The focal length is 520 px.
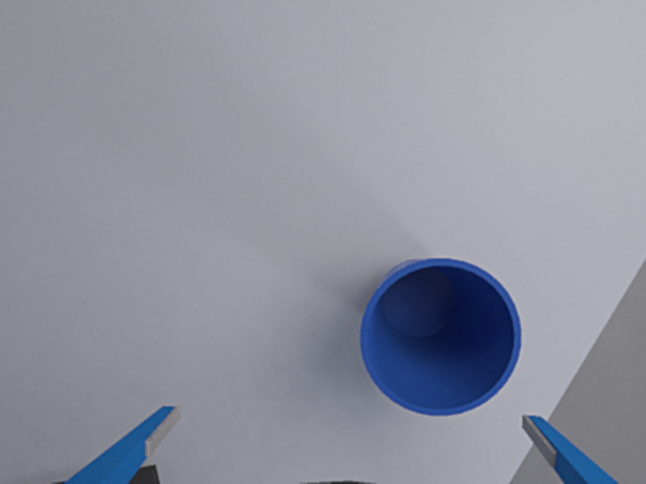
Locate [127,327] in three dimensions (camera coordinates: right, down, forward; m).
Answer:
(-0.113, 0.050, 0.312)

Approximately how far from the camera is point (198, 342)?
0.310m

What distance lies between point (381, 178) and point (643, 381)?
38.39 inches

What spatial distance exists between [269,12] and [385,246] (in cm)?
14.4

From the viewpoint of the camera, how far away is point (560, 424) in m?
1.017

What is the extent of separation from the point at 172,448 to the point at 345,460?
0.103 meters

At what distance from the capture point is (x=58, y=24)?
299 millimetres

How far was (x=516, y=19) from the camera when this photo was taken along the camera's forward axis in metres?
0.282

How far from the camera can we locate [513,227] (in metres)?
0.292

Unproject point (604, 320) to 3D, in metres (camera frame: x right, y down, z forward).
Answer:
(0.162, 0.045, 0.293)

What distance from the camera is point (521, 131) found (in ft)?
0.941

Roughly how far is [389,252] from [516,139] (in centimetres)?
9.5

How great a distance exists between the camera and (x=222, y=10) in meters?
0.292

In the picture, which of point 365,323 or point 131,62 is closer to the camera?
point 365,323

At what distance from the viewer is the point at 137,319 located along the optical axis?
0.311m
